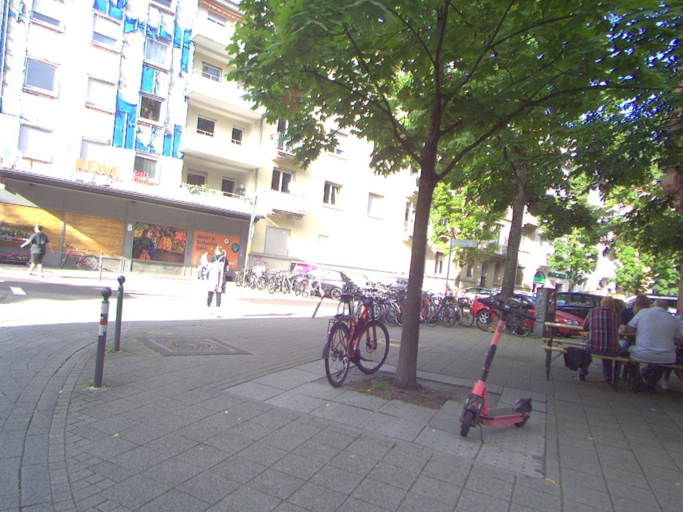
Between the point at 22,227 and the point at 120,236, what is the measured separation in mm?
4016

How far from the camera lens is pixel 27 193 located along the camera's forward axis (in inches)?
756

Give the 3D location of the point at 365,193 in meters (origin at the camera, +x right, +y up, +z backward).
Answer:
(1.57, 4.08, -32.40)

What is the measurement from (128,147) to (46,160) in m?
3.59

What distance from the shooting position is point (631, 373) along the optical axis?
7125mm

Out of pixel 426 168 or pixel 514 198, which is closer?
pixel 426 168

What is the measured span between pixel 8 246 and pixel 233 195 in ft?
38.8

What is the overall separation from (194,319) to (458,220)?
88.9 feet

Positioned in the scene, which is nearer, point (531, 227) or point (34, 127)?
point (34, 127)

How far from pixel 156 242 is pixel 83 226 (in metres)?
3.40

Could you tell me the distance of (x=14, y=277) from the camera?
1441 centimetres

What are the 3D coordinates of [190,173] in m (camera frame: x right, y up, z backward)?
(-8.41, 4.42, -25.51)

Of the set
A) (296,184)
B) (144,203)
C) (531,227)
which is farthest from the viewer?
(531,227)

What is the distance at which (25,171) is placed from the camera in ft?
57.5

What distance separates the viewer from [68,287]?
13.2 m

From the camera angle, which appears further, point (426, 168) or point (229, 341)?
point (229, 341)

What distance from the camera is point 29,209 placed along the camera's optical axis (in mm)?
19261

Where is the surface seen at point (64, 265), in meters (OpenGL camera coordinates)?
(-12.42, -0.40, -20.06)

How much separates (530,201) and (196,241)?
1615 cm

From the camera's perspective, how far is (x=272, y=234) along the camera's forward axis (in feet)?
90.5

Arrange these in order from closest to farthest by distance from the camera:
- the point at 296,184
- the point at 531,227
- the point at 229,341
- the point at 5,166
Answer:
the point at 229,341
the point at 5,166
the point at 296,184
the point at 531,227

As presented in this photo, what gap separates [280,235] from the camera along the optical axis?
1103 inches

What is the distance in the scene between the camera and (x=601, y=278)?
191 feet
